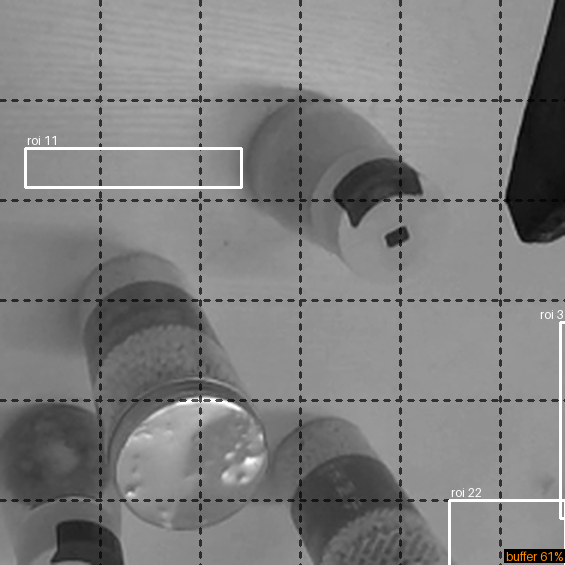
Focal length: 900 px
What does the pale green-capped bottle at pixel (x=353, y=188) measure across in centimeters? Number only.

5.2

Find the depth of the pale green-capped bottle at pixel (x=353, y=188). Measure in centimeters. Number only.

34.6

